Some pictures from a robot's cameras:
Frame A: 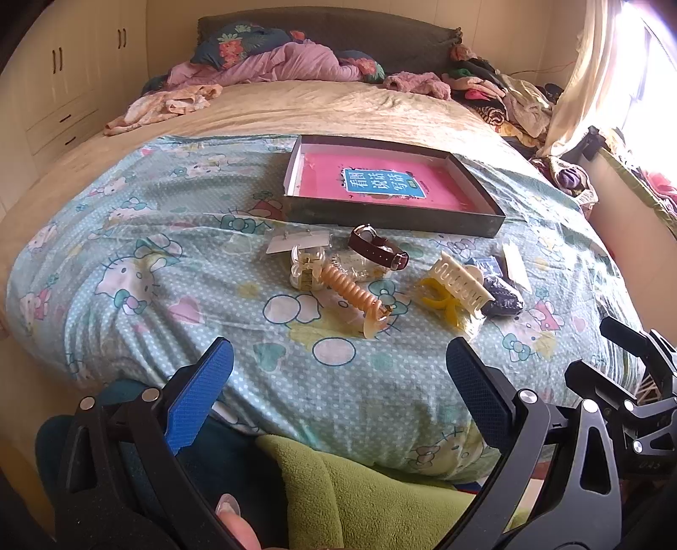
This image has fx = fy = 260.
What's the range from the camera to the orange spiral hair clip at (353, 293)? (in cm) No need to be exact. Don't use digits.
twenty-three centimetres
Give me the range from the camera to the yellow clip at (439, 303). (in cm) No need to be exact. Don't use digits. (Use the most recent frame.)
twenty-four centimetres
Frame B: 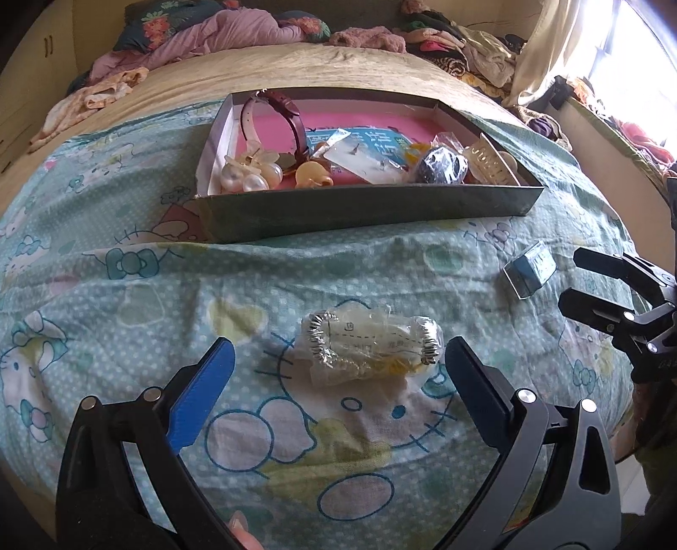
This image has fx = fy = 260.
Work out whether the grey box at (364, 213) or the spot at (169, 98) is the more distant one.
the spot at (169, 98)
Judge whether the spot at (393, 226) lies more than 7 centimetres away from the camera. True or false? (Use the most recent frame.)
true
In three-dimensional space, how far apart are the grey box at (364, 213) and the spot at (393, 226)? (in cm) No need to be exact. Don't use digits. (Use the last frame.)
three centimetres
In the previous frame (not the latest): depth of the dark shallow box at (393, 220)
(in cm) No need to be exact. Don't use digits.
thirty-one centimetres
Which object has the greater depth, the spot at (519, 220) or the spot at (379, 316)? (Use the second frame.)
the spot at (519, 220)
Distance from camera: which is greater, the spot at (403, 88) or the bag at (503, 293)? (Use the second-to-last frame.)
the spot at (403, 88)
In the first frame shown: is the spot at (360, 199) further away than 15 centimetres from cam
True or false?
true
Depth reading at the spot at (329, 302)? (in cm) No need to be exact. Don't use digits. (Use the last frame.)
fourteen centimetres
